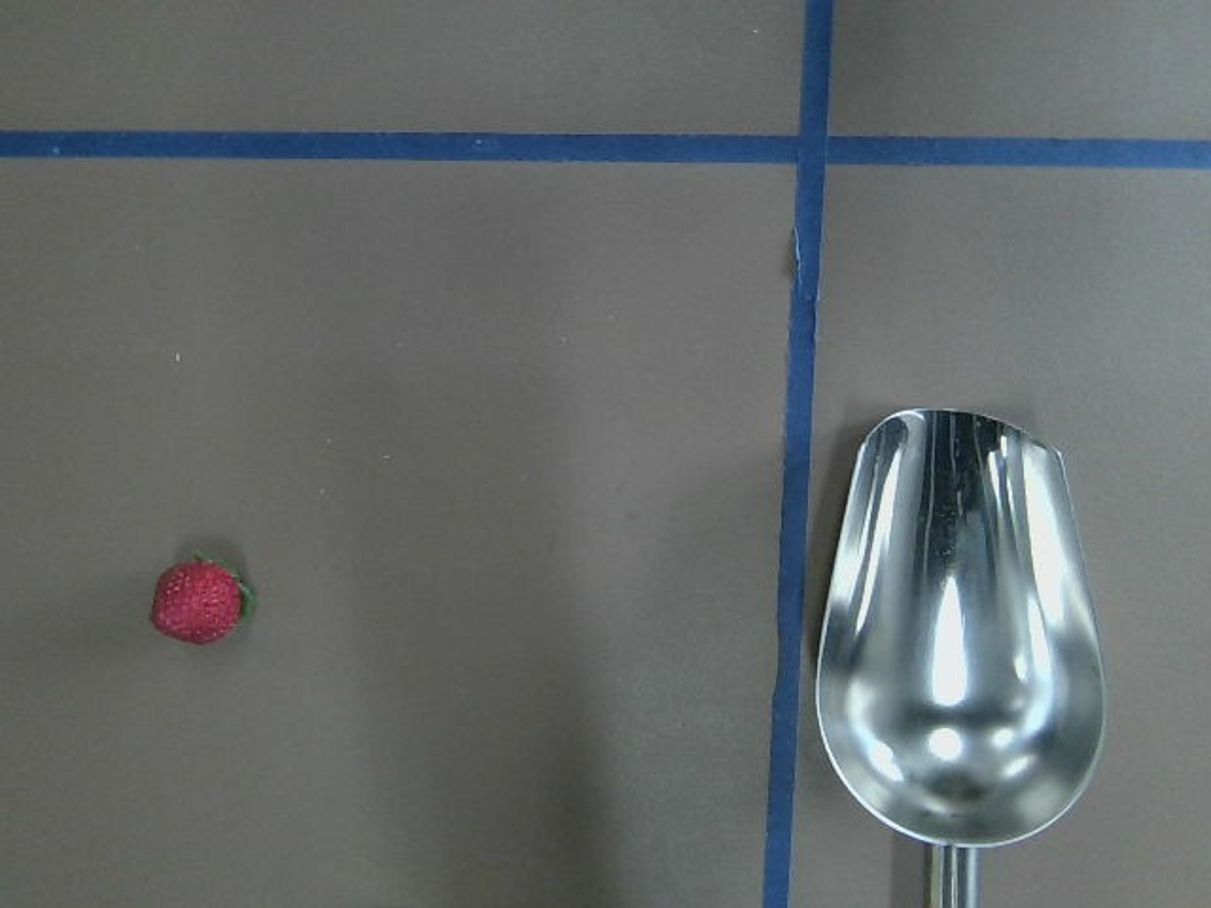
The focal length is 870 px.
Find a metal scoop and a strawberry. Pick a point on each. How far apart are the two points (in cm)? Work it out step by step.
Metal scoop: at (960, 689), depth ~ 31.7 cm
Strawberry: at (203, 596), depth ~ 32.8 cm
Offset across the image ~ 28.1 cm
Depth offset = 32.8 - 31.7 = 1.1 cm
Distance = sqrt(offset across the image**2 + depth offset**2) = sqrt(28.1**2 + 1.1**2) = 28.1 cm
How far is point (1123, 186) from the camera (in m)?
0.32
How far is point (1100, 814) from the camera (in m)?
0.34
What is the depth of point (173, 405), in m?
0.34
